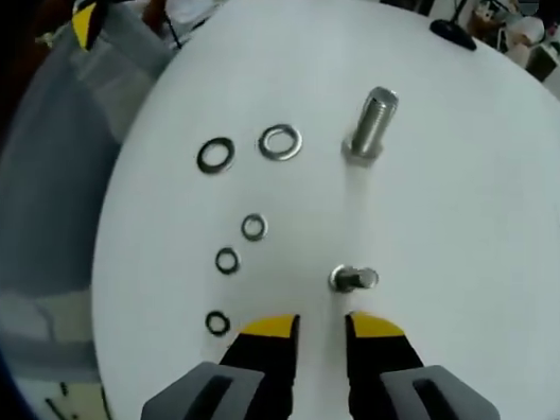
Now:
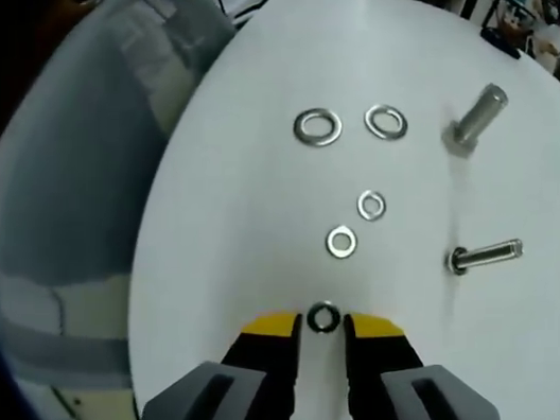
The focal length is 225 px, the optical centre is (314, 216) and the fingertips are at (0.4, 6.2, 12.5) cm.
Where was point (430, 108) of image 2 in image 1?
[334, 119]
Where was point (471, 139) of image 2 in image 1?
[369, 148]
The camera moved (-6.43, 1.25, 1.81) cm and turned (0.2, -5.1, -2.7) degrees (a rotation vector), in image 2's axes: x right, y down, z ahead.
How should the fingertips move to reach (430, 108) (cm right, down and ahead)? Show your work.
Same point in image 1: (334, 119)
Lens distortion: too large to triangulate
Estimated depth ≈ 16.7 cm
Right of the camera ≈ 10.5 cm
Down from the camera ≈ -9.7 cm
Offset = (right, down, depth) − fingertips = (10.5, -9.7, 16.7) − (0.4, 6.2, 12.5) = (10.1, -15.9, 4.2) cm
If I closed now, would that point be between the fingertips? no
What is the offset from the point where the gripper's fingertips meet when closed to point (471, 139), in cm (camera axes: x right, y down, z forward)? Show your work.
Same point in image 1: (369, 148)
Lens distortion: too large to triangulate
Estimated depth ≈ 13.7 cm
Right of the camera ≈ 12.3 cm
Down from the camera ≈ -6.0 cm
Offset = (right, down, depth) − fingertips = (12.3, -6.0, 13.7) − (0.4, 6.2, 12.5) = (11.9, -12.2, 1.2) cm
If I closed now, would that point be between the fingertips? no
